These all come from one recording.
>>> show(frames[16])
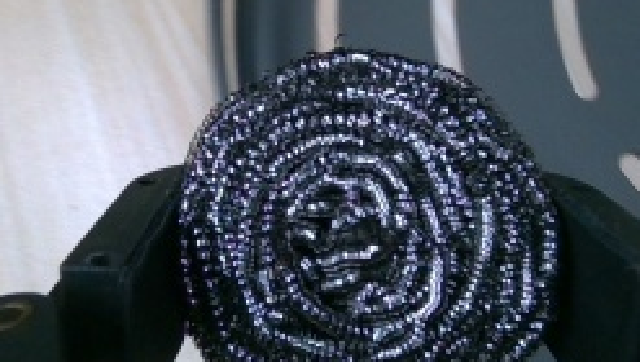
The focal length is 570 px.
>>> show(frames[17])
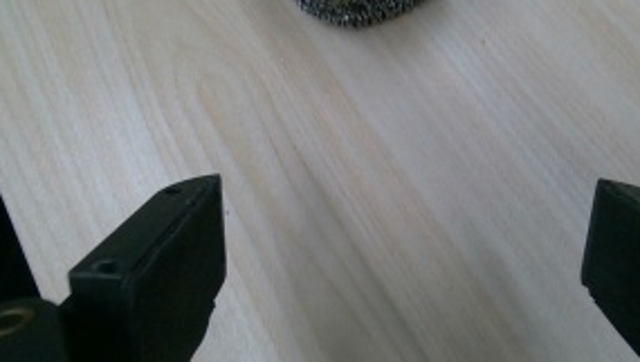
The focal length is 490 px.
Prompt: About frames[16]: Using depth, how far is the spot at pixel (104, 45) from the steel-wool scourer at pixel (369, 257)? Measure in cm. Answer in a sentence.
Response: The distance separating the spot at pixel (104, 45) and the steel-wool scourer at pixel (369, 257) is roughly 16.9 centimetres.

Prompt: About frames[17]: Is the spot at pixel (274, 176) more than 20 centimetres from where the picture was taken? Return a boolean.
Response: False

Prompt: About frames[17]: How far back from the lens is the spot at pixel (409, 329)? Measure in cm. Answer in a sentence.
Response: As far as I can tell, the spot at pixel (409, 329) is 13.0 centimetres from the camera.

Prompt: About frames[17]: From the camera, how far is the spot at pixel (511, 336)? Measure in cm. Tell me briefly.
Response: The spot at pixel (511, 336) sits 12.6 centimetres from the camera.

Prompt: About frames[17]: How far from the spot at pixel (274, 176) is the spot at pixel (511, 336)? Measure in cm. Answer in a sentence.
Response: Between the spot at pixel (511, 336) and the spot at pixel (274, 176), the distance is 7.9 centimetres.

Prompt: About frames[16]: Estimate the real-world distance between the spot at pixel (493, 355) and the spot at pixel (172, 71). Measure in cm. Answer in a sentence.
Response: The spot at pixel (172, 71) lies at a distance from the spot at pixel (493, 355) of about 15.9 centimetres.

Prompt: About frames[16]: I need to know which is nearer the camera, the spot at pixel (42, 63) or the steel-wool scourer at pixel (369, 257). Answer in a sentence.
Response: Weighing the spot at pixel (42, 63) against the steel-wool scourer at pixel (369, 257) for camera distance, the nearer is the steel-wool scourer at pixel (369, 257).

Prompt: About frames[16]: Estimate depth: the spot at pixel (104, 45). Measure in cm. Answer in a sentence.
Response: Seen from the camera, the spot at pixel (104, 45) lies at a depth of 20.2 centimetres.

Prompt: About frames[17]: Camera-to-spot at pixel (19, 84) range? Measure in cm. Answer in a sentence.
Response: The distance between the camera and the spot at pixel (19, 84) comes out to 16.7 centimetres.

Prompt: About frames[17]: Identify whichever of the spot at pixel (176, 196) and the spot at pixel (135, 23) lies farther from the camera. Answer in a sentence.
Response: Between the spot at pixel (176, 196) and the spot at pixel (135, 23), the greater distance from the camera belongs to the spot at pixel (135, 23).

